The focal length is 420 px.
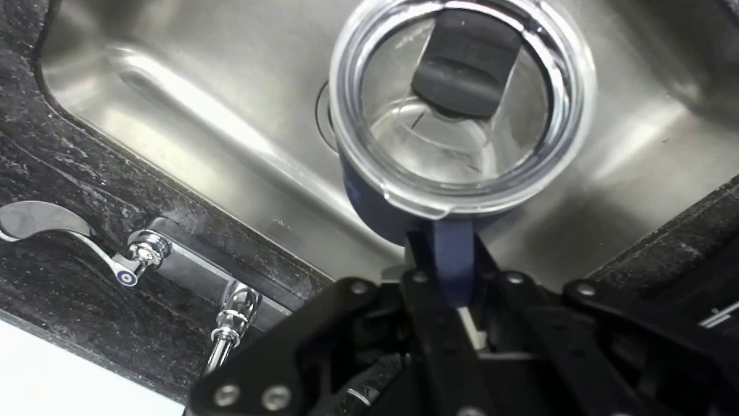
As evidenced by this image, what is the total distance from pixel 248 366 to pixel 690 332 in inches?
4.08

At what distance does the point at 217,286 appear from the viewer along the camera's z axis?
17.16 inches

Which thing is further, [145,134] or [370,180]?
[145,134]

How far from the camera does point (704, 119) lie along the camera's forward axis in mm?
412

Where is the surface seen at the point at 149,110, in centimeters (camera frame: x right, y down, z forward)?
(-23.7, -10.8, 45.8)

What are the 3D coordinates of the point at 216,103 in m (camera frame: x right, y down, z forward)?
(-0.178, -0.124, 0.494)

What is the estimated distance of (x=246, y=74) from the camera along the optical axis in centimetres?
47.9

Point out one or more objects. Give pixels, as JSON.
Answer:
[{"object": "faucet lever", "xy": [47, 220]}]

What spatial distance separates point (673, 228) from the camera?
397mm

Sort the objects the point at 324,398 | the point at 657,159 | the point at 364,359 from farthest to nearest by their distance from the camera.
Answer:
the point at 657,159 → the point at 364,359 → the point at 324,398

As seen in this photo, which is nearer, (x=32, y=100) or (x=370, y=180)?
(x=370, y=180)

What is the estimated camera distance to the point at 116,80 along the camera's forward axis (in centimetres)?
45.0

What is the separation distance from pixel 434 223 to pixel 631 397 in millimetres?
80

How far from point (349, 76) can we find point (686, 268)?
414 millimetres

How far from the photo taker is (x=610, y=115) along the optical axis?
44.3cm

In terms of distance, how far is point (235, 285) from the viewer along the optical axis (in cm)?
44.0

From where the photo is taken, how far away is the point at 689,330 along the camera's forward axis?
103 millimetres

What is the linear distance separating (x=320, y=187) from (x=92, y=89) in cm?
25.0
